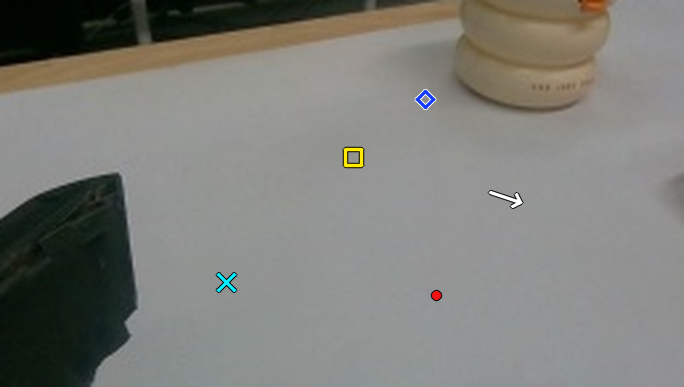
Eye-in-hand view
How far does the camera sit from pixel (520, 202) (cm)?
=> Estimated at 31.0 cm.
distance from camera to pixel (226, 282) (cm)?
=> Pixel (226, 282) sits about 25.7 cm away.
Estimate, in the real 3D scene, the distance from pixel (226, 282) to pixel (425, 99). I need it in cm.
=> That's roughly 21.1 cm.
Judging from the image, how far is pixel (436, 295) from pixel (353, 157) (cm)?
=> Estimated: 11.3 cm.
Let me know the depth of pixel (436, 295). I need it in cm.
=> Around 25.4 cm.
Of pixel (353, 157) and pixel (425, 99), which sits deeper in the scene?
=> Pixel (425, 99) is more distant.
